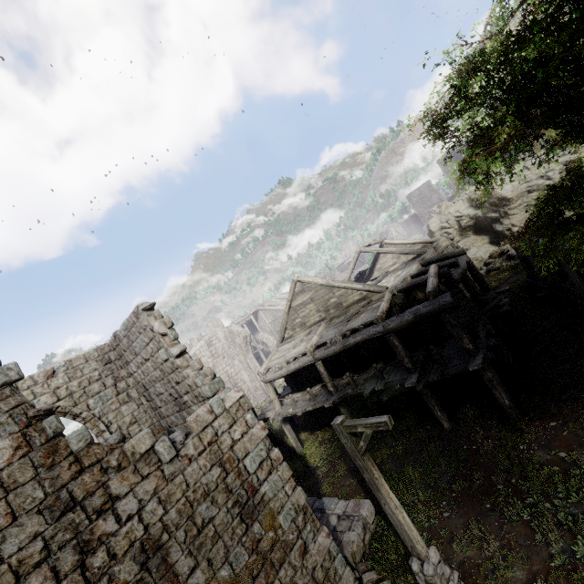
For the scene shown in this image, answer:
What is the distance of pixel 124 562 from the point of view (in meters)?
5.30

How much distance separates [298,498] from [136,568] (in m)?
4.01

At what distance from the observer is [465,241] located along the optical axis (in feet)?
104

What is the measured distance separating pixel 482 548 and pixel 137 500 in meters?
8.24

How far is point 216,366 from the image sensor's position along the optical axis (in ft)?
108

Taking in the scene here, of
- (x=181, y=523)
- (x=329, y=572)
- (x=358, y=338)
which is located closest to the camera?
(x=181, y=523)

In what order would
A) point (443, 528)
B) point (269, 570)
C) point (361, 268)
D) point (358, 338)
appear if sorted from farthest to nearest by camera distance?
1. point (361, 268)
2. point (358, 338)
3. point (443, 528)
4. point (269, 570)

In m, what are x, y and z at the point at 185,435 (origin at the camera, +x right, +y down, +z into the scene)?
(-2.50, 3.39, 6.88)

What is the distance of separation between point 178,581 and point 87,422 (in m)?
6.86

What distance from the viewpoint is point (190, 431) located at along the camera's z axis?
721cm

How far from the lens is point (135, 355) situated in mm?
10695

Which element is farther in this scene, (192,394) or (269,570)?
(192,394)

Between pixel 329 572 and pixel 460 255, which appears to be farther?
pixel 460 255

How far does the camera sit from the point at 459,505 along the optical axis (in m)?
8.60

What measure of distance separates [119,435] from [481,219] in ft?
113

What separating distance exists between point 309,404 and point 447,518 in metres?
7.88

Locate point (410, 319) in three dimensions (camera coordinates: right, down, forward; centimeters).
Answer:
(462, 109, 1142)

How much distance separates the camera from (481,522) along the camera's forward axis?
781cm

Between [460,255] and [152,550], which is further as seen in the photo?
[460,255]

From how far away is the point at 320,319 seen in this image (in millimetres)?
16984

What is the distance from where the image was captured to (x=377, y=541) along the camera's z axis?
8.71 meters

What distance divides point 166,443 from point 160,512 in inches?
48.8

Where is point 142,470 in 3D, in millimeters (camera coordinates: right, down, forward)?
(-3098, 3704, 6062)
